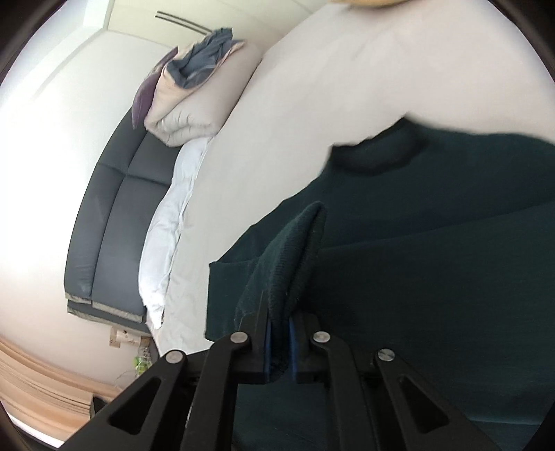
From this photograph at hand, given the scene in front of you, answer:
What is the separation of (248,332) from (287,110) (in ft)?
1.432

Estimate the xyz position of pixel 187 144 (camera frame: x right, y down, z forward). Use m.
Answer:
(-0.523, -0.536, 1.072)

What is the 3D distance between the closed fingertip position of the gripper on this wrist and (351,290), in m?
0.052

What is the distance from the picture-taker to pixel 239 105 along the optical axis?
0.793 m

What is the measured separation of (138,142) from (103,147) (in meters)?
0.362

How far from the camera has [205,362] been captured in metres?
0.060

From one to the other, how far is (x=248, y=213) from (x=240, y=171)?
0.515 feet

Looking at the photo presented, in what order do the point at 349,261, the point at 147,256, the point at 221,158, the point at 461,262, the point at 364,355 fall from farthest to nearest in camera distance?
the point at 147,256, the point at 221,158, the point at 349,261, the point at 461,262, the point at 364,355

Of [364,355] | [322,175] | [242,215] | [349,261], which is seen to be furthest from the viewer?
[242,215]

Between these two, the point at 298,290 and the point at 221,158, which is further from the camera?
the point at 221,158

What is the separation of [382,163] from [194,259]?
0.531 metres

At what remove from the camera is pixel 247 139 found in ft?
1.695

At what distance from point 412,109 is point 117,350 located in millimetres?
1824

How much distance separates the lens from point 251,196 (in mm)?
386

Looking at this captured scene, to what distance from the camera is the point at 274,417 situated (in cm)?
15.6

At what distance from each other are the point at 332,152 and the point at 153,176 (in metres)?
1.315

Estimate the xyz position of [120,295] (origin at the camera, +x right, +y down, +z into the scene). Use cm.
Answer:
(-96.3, 35.7, 101.8)

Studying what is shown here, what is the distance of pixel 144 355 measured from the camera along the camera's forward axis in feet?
3.482

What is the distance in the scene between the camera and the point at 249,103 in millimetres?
663

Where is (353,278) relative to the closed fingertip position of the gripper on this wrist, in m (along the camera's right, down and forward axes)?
(0.052, -0.007, 0.015)

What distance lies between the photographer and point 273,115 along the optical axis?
0.442 m

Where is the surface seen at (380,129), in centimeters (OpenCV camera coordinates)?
(11.1, -11.7, 19.1)

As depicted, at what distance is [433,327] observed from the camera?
0.089 metres

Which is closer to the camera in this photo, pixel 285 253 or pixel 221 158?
pixel 285 253

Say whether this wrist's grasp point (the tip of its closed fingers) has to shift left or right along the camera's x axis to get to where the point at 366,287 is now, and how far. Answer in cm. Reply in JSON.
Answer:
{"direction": "right", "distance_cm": 5.9}

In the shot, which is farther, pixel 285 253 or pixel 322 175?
pixel 322 175

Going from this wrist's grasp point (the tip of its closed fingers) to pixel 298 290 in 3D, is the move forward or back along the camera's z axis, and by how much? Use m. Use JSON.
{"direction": "back", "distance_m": 0.023}
